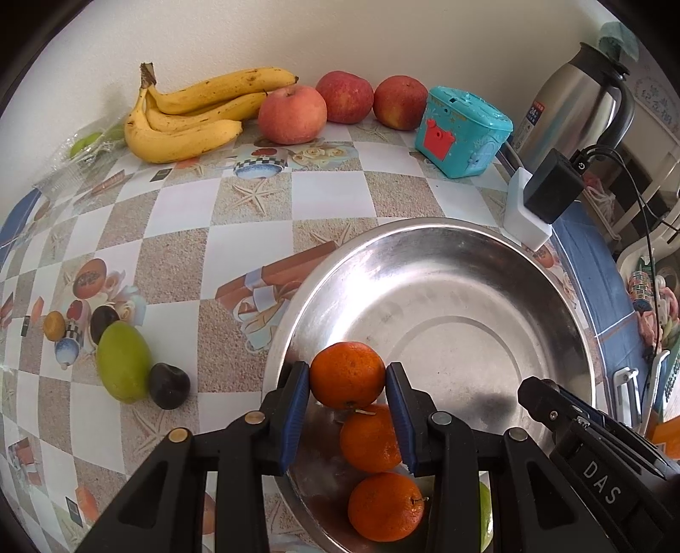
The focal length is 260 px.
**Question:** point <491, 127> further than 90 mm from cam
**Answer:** Yes

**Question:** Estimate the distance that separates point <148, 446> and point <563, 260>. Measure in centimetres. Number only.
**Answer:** 42

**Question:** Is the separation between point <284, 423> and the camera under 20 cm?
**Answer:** Yes

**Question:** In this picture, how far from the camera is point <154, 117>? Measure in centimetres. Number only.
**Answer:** 20

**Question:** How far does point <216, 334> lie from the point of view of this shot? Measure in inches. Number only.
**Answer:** 6

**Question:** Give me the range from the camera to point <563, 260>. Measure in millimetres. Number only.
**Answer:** 225

